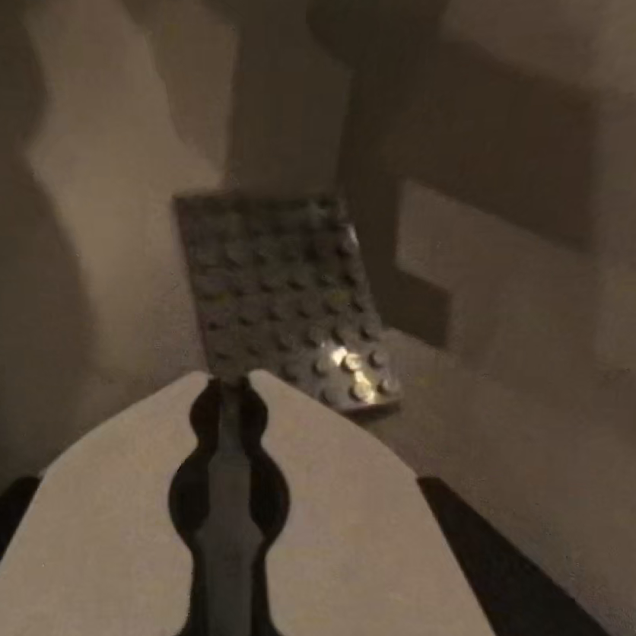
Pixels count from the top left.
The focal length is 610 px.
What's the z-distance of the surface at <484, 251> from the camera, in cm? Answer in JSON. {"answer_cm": 18.1}
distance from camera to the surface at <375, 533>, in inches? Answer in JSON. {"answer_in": 3.3}
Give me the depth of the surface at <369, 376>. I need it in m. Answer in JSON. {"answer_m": 0.169}
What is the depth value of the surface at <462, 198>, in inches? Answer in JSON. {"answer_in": 7.4}
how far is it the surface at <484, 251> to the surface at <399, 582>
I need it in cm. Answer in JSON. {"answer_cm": 12.2}
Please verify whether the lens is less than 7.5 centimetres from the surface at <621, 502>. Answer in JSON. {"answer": false}
